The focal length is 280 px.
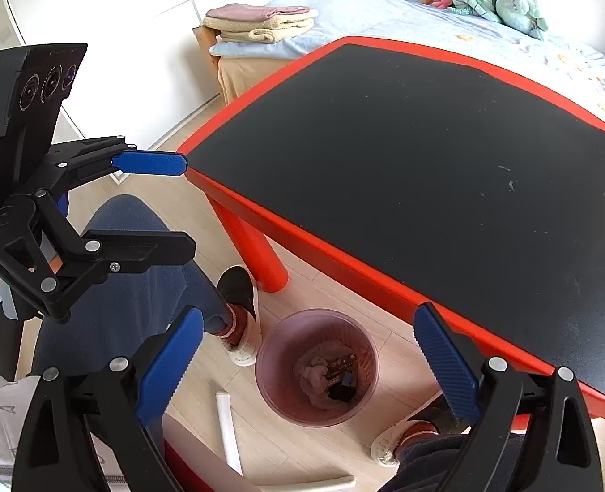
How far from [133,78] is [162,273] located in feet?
4.225

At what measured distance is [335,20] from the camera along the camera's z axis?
751 mm

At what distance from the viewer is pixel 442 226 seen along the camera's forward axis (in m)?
0.216

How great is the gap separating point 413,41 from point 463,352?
0.856 meters

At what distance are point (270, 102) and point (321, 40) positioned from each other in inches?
16.49

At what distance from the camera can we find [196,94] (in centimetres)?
133.5

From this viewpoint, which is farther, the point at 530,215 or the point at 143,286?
the point at 143,286

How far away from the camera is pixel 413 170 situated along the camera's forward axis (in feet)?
0.836

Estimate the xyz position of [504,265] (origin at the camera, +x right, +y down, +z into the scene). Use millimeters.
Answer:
(167, 19, 183)

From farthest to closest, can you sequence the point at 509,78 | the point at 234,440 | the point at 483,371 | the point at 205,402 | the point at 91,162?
the point at 205,402 → the point at 234,440 → the point at 509,78 → the point at 91,162 → the point at 483,371

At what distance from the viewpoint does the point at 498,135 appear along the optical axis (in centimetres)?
25.8

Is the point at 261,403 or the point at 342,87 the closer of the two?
the point at 342,87

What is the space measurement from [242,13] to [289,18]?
0.181 metres

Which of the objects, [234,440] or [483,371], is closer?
[483,371]

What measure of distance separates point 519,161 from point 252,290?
0.648m

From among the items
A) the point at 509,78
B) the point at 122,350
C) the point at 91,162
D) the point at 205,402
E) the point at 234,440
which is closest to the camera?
the point at 91,162

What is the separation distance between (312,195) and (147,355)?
0.216m

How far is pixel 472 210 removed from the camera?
21.7cm

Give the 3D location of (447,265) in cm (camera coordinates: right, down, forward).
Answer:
(11.5, 1.7, 19.8)

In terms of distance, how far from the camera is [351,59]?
0.424 meters

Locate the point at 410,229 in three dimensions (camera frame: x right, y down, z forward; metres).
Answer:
(0.092, -0.014, 0.222)

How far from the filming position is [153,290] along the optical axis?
0.311 meters

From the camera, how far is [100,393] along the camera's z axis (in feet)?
0.176
